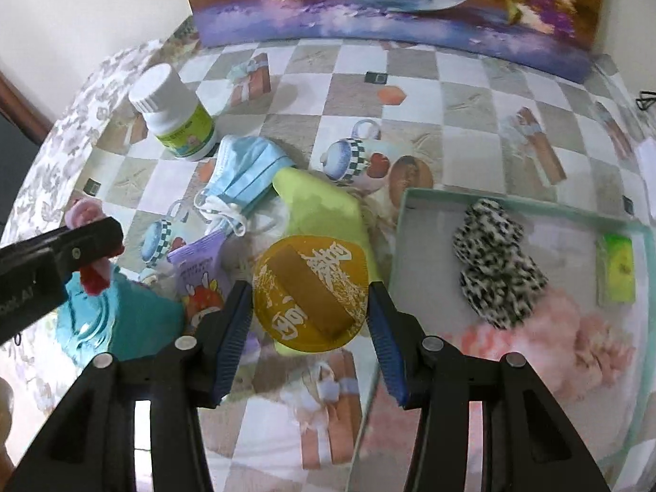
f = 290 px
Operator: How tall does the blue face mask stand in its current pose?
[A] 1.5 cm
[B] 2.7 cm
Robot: B
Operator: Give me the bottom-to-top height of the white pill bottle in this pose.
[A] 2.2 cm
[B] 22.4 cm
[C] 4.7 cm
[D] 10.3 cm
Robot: D
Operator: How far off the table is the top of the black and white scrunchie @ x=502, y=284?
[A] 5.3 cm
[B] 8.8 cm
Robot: A
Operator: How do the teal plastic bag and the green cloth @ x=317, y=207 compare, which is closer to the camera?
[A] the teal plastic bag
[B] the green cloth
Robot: A
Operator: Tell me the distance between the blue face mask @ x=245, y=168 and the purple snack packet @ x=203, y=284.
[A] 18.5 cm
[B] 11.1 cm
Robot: B
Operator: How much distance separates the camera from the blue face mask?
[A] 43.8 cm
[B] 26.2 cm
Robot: B
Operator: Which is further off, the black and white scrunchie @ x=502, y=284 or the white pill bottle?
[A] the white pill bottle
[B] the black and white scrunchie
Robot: A
